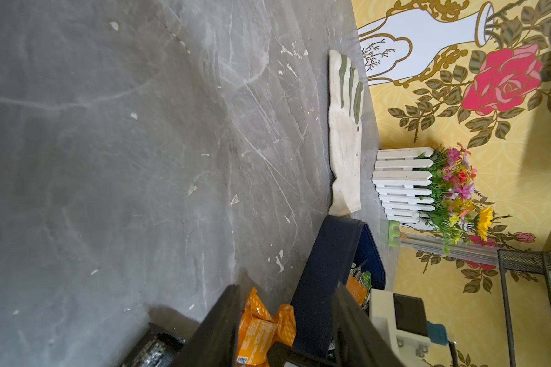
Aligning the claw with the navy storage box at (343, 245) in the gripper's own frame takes 8.3 cm right and 11.9 cm down.
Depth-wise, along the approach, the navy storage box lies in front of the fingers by 15.5 cm.
